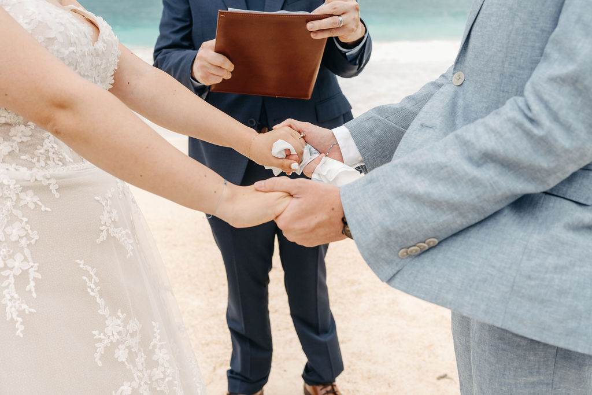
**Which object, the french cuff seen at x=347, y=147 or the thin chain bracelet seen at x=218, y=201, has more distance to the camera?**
french cuff

